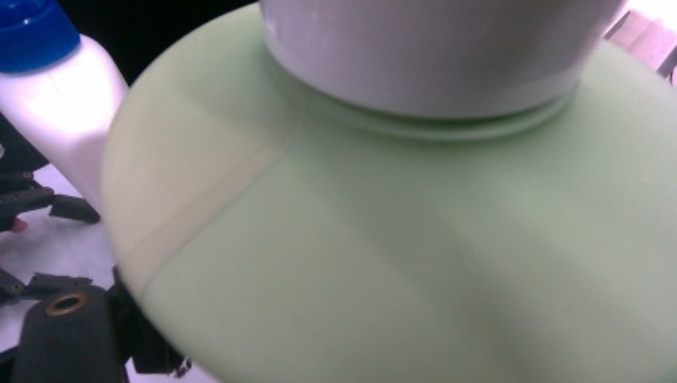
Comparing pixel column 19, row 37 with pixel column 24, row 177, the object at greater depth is pixel column 24, row 177.
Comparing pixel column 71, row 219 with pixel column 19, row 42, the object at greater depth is pixel column 71, row 219.
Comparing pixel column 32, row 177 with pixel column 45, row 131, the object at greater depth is pixel column 32, row 177.
